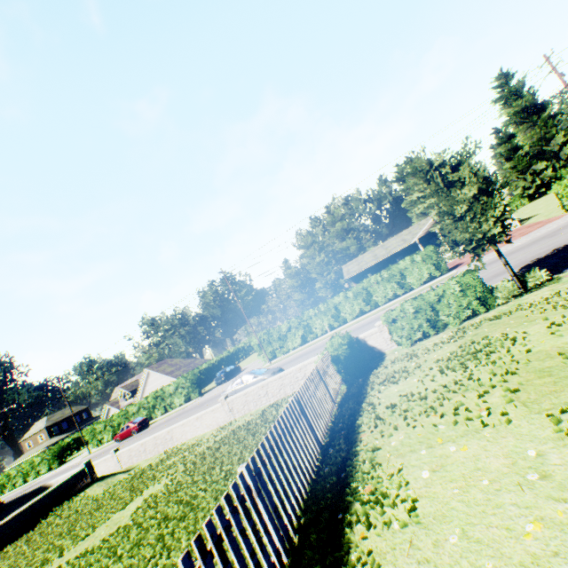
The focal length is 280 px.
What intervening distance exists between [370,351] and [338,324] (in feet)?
54.9

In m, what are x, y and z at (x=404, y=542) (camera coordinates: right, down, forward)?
(1.27, 2.74, 3.01)

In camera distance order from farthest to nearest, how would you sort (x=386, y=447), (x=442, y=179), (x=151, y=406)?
1. (x=151, y=406)
2. (x=442, y=179)
3. (x=386, y=447)

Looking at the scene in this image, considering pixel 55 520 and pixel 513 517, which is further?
pixel 55 520

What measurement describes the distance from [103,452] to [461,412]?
142 ft

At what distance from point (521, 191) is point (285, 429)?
77.0 metres

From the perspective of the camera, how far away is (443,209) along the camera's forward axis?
1179cm

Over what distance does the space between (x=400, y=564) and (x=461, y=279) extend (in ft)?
37.6

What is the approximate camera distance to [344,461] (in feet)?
16.8

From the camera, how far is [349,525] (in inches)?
139

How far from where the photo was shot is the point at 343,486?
4.34 metres

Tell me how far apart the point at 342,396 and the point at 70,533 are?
10110mm

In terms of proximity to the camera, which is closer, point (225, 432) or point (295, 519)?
point (295, 519)

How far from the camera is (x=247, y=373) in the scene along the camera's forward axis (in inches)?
797

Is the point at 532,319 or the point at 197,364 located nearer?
the point at 532,319

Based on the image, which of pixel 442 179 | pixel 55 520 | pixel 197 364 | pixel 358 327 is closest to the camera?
pixel 442 179

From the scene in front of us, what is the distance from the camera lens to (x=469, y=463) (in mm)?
3537

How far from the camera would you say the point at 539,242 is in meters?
19.3

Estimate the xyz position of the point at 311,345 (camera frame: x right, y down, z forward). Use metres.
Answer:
(2.70, 6.14, 28.28)

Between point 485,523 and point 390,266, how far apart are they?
27506 millimetres

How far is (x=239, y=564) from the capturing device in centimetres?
292

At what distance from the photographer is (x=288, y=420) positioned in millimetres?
5379

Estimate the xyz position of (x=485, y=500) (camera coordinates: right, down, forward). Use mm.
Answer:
(2118, 2276, 2979)
